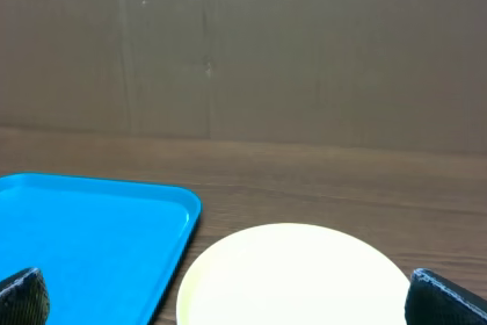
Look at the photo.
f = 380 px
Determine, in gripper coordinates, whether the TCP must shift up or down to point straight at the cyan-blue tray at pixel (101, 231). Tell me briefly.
Go down.
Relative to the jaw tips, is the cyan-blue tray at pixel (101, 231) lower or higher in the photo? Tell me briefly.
The cyan-blue tray at pixel (101, 231) is higher in the photo.
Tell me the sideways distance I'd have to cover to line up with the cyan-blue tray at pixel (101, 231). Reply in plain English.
For the cyan-blue tray at pixel (101, 231): 5.4 inches to the left.
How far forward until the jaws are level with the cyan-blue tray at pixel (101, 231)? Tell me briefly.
That'd be 10.5 inches.
